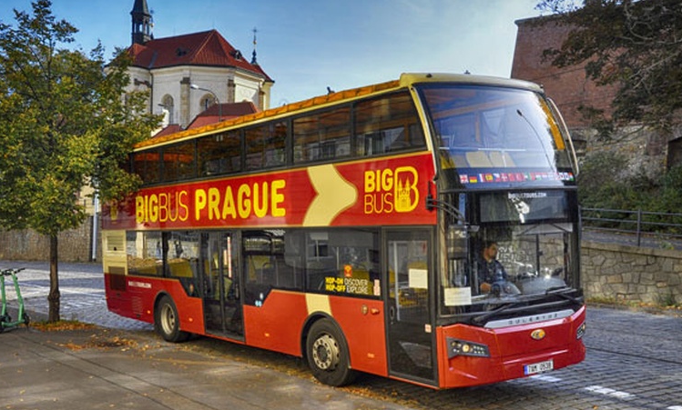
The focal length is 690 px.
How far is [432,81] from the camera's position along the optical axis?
8268 millimetres

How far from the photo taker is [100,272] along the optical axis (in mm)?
36815

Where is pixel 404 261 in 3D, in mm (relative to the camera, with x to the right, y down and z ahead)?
(762, 676, 8304)

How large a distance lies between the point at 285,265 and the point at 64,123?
734 cm

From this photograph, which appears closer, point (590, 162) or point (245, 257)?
point (245, 257)

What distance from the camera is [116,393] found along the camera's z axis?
29.1 ft

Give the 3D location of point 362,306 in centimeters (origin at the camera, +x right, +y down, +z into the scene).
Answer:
(28, 131, 888)

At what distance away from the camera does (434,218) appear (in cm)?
785

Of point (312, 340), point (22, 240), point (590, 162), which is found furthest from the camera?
point (22, 240)

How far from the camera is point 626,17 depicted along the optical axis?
22.1 m

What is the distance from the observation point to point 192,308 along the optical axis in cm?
1274

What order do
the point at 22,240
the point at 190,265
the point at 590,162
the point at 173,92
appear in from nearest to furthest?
the point at 190,265 → the point at 590,162 → the point at 22,240 → the point at 173,92

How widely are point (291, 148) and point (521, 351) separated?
4.39 meters

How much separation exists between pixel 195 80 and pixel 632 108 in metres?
51.9

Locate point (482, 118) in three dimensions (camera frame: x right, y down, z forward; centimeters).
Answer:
(167, -102, 826)

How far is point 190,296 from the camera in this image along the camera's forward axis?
12.8 metres

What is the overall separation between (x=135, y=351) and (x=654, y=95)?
57.7ft

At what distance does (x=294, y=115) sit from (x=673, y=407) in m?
6.15

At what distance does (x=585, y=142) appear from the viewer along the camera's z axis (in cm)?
3570

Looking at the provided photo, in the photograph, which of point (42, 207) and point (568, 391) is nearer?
point (568, 391)

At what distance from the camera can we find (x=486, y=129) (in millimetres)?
8232

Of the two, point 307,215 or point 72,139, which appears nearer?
point 307,215

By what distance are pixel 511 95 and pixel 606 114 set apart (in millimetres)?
29129
